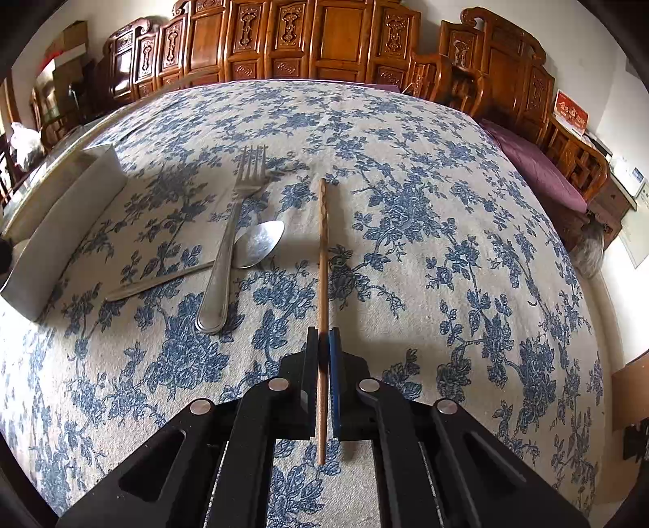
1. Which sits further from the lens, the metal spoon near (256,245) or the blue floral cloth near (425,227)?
The blue floral cloth.
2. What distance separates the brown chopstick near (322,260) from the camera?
15.7 cm.
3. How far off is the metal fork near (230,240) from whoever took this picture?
16.7 cm.
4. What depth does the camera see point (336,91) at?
41.3 cm.
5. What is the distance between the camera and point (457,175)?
24.7 cm.
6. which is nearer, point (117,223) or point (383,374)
Point (383,374).
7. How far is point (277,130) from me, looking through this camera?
27.6 cm.
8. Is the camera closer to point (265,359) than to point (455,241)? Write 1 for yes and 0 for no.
1
